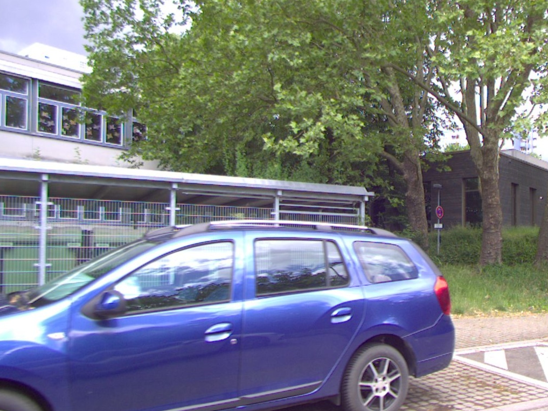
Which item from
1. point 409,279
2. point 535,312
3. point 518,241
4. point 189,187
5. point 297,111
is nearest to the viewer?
point 409,279

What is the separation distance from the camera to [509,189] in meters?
34.4

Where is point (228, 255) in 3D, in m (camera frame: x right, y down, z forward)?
(-0.31, 0.34, 3.79)

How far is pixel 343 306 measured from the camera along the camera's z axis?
3.92m

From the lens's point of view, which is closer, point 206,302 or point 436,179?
point 206,302

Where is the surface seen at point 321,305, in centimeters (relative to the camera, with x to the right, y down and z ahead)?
(36, 71, 389)

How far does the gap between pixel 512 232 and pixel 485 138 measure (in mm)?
11731

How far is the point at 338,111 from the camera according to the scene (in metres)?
11.4

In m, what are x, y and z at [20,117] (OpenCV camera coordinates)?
(-11.80, -3.96, 27.14)

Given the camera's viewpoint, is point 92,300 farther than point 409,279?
No

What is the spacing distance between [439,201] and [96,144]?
2017 cm

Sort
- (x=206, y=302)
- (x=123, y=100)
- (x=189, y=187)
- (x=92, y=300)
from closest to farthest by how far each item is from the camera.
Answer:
(x=92, y=300), (x=206, y=302), (x=189, y=187), (x=123, y=100)

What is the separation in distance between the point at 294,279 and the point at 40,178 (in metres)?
6.37

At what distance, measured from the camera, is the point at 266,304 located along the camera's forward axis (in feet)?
12.3

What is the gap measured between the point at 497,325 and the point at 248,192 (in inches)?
256

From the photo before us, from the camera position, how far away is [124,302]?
3292 millimetres

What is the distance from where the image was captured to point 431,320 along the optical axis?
447 cm

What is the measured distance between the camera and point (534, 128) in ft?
28.2

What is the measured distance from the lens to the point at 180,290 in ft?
15.5

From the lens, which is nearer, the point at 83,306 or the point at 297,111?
the point at 83,306

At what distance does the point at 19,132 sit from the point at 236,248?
83.3 ft

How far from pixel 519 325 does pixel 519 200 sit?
2973 centimetres

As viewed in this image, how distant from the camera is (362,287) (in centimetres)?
416
